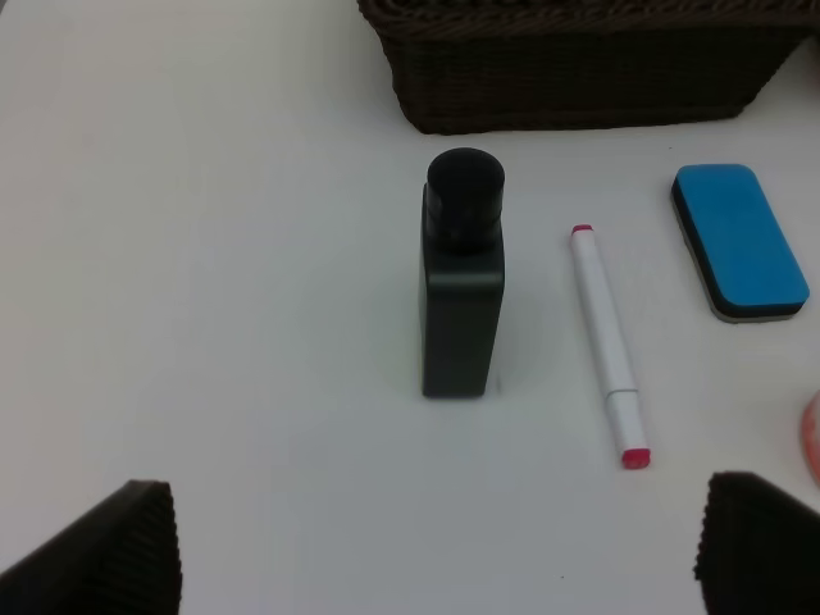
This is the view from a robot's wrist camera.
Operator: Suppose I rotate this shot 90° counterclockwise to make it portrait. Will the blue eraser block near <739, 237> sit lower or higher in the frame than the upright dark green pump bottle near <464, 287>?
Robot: higher
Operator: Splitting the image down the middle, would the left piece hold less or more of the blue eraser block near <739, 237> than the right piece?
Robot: less
